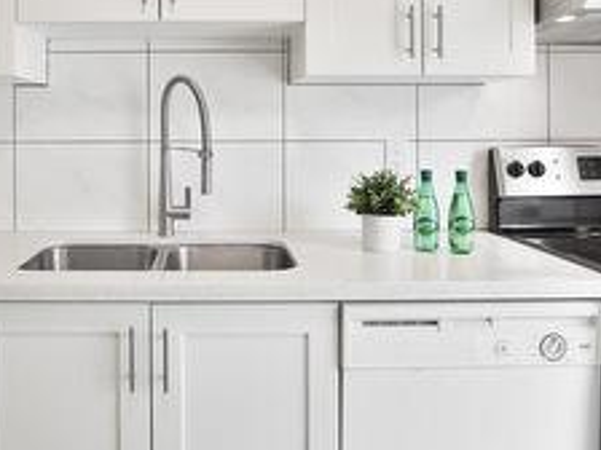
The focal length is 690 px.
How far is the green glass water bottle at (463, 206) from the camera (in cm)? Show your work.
Edges: (461, 168), (461, 254)
True size ≈ 24.0 cm
Size in the image = 254 - 168 = 86 px
Distance from the camera = focal length × true size / size in the image = 690 × 24.0 / 86 = 192.6 cm
